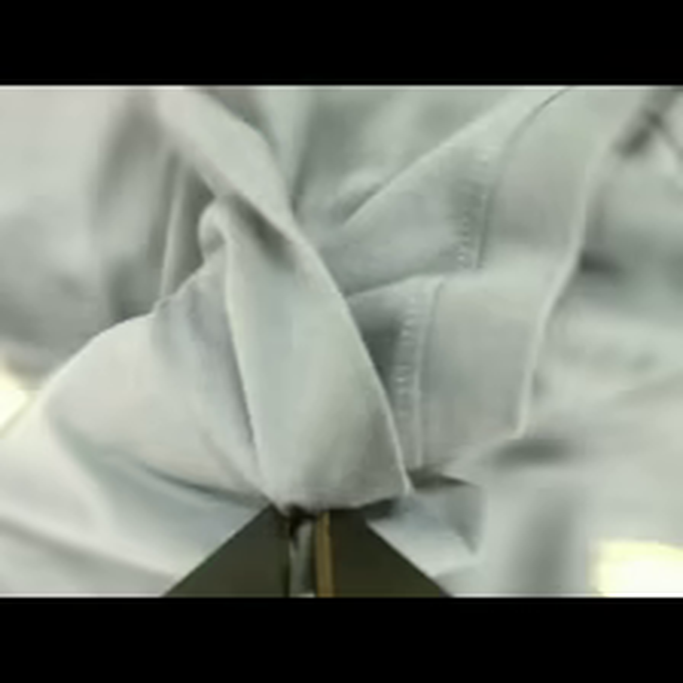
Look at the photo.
So how far is point [336, 550] from point [214, 574]? Use centimeters. Roughly is fine.
Estimated: 3 centimetres.
What's the distance from my viewpoint to point [336, 550]? Use centimeters. Roughly is fine.
Depth: 16 centimetres.
How much distance separates the camera from point [218, 562]? Use centimeters. Roughly is fine.
Around 14 centimetres.
What depth does the camera see point [214, 574] at? Use centimeters. Roughly is fine.
14 centimetres.
